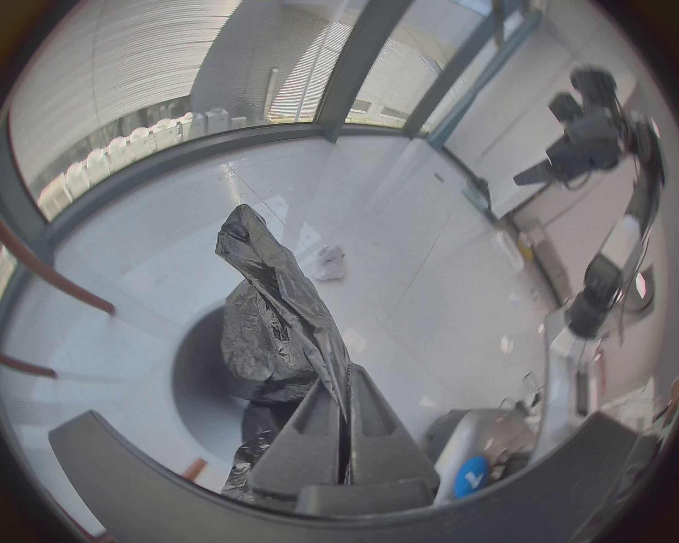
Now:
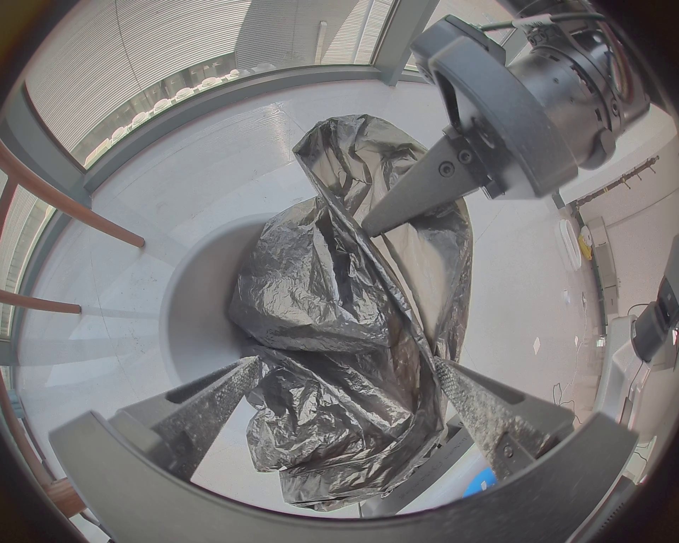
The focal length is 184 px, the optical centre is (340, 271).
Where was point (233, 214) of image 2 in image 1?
[197, 278]
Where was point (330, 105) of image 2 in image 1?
[277, 165]
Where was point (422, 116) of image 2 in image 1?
[360, 168]
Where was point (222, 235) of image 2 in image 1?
[205, 314]
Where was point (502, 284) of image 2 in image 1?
[446, 305]
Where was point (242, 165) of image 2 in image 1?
[201, 230]
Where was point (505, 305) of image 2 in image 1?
[453, 323]
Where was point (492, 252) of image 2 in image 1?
[432, 280]
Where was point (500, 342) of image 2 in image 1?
[456, 355]
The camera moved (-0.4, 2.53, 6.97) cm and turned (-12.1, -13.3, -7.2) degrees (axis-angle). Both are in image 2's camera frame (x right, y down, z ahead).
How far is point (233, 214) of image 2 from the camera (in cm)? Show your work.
In image 1: (197, 278)
Lens distortion: too large to triangulate
Estimated depth: about 40.1 cm
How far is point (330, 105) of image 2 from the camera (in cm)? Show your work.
In image 1: (277, 165)
Lens distortion: too large to triangulate
Estimated depth: about 56.4 cm
